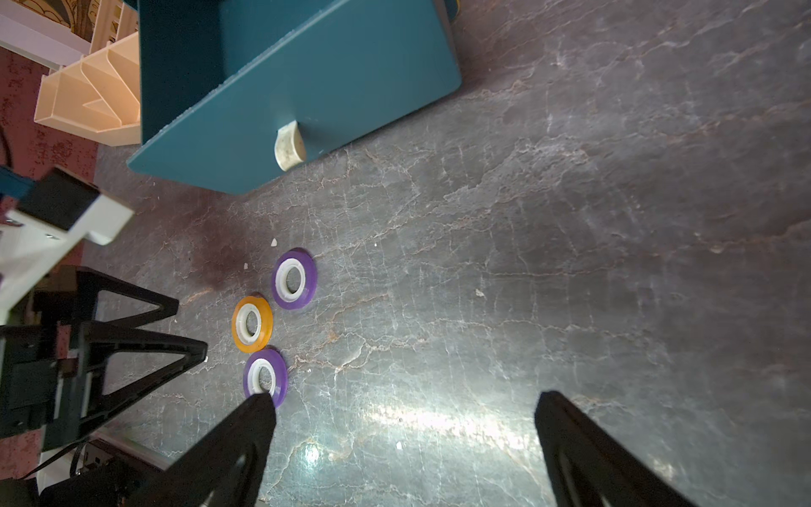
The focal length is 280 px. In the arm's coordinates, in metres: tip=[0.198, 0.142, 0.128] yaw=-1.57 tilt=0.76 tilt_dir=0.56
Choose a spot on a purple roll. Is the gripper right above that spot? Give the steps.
Purple roll: at (297, 259)
Spot straight below the gripper: (479, 352)
Gap right in the picture: about -0.170 m
Gap up in the picture: about 0.069 m
Picture right, in the arm's axes = (cos(yaw), sin(yaw)) = (cos(-1.57), sin(-1.57)) = (0.001, -1.000)
Picture up, in the arm's axes = (-sin(yaw), cos(yaw)) = (1.000, 0.001)
Move = gap right * picture right + gap up * picture up = -0.170 * (0.001, -1.000) + 0.069 * (1.000, 0.001) = (0.069, 0.170) m
New position = tip + move = (0.198, 0.142) + (0.069, 0.170) = (0.267, 0.312) m
Distance to move = sqrt(0.069^2 + 0.170^2) = 0.183 m
Lined up (within 0.02 m)? 0.183 >= 0.02, so no
